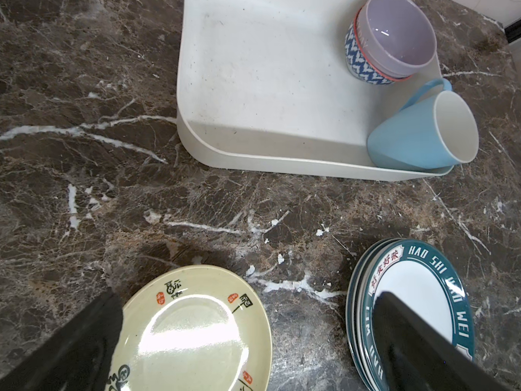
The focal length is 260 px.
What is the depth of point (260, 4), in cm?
37.0
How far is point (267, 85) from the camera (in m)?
0.34
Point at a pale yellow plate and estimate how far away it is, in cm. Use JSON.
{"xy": [194, 336], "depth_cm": 23.7}
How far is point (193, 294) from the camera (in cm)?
24.1
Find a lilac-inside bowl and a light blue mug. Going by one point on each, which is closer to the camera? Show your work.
Lilac-inside bowl: pixel (398, 39), depth ≈ 38.5 cm
Light blue mug: pixel (428, 137), depth ≈ 29.0 cm
Depths: 29.0 < 38.5
Closer to the camera: light blue mug
